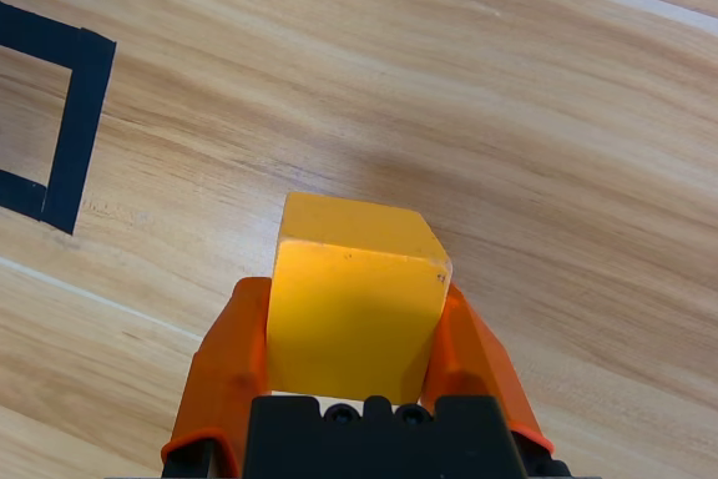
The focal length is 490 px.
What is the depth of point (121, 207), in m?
0.26
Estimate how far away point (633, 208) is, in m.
0.22
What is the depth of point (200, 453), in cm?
8.8
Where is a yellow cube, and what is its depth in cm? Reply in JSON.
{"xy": [362, 267], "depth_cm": 11.6}
